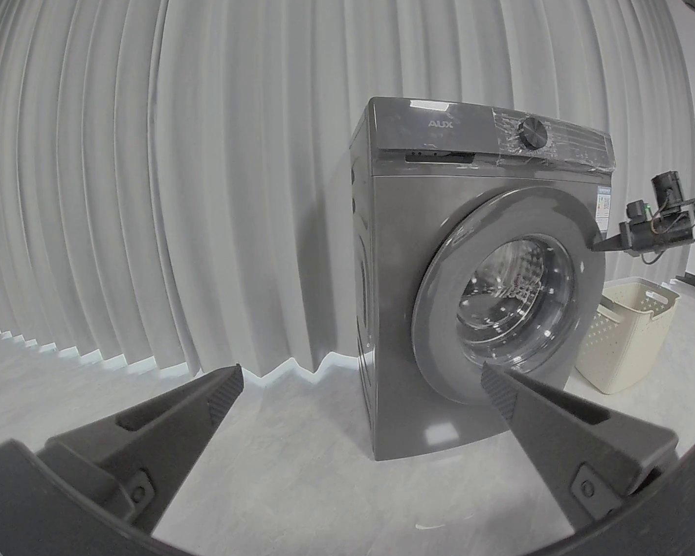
### Between the surface at x=489, y=191 and the surface at x=257, y=22, which is nearer the lens?
(1) the surface at x=257, y=22
(2) the surface at x=489, y=191
(2)

### Camera-to-surface at x=298, y=329 range?
(1) 53.5 cm
(2) 91.4 cm
(3) 156.0 cm
(4) 266.3 cm
(2)

### Distance of the surface at x=298, y=329 relative to the surface at x=489, y=191?
(1) 39.1 cm
(2) 75.7 cm
(3) 146.5 cm
(4) 283.8 cm
(2)

### How far into the scene is the surface at x=453, y=170, counting from the camera?
(1) 20.4 cm
(2) 36.0 cm
(2)

### How far into the scene is the surface at x=402, y=360, counting from the camera?
(1) 26.0 cm
(2) 14.0 cm
(3) 48.2 cm
(3)

### The surface at x=577, y=269 is it farther from camera than the surface at x=415, y=191?
(1) No
(2) Yes
(2)

### How far is the surface at x=453, y=170 from the surface at x=415, y=191?
(1) 32.5 cm
(2) 7.3 cm
(3) 15.3 cm
(2)

